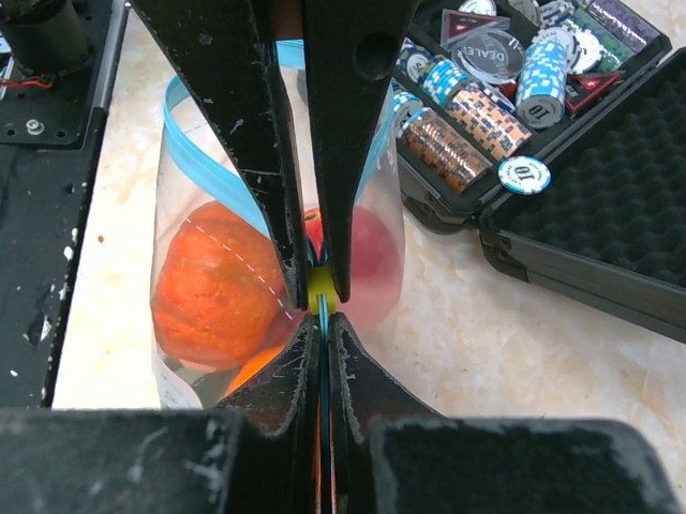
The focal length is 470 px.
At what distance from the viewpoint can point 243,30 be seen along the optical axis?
0.075 meters

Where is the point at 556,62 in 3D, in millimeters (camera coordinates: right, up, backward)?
(185, 169, -402)

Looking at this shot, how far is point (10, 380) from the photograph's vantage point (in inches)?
12.60

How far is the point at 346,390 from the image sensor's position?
0.087 m

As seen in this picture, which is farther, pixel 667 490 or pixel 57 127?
pixel 57 127

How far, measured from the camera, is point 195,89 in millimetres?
84

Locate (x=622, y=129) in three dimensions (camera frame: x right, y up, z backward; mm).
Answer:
(251, 115, -416)

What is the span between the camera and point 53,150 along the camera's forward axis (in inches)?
15.62

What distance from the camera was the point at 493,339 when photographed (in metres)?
0.377

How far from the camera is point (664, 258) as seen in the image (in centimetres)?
29.5

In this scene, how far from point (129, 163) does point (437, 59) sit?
0.283 meters

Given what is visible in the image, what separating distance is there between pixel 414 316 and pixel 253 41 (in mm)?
320

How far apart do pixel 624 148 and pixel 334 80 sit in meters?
0.398

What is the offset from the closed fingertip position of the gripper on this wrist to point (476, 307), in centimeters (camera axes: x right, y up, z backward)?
(11.6, -2.1, -23.8)

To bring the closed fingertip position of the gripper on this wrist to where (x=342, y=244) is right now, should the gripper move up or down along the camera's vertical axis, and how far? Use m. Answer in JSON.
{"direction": "up", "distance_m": 0.025}

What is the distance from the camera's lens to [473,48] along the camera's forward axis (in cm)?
41.7

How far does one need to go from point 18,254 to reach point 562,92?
0.460 m

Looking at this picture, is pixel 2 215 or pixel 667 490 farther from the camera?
pixel 2 215

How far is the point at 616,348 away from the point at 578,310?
1.69 inches

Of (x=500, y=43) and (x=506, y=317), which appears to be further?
(x=500, y=43)

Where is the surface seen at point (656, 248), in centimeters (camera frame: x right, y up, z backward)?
(20.6, 0.5, -30.4)

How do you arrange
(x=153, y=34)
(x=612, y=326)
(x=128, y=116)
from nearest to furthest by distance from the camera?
1. (x=153, y=34)
2. (x=612, y=326)
3. (x=128, y=116)

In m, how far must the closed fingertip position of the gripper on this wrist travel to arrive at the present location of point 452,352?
0.245

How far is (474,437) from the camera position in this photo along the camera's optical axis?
33 mm

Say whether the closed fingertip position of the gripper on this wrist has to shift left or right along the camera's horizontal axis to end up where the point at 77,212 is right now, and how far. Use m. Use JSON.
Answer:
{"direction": "left", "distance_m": 0.213}

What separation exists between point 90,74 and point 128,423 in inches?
18.97

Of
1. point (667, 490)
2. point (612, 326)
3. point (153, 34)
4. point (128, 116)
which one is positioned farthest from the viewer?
point (128, 116)
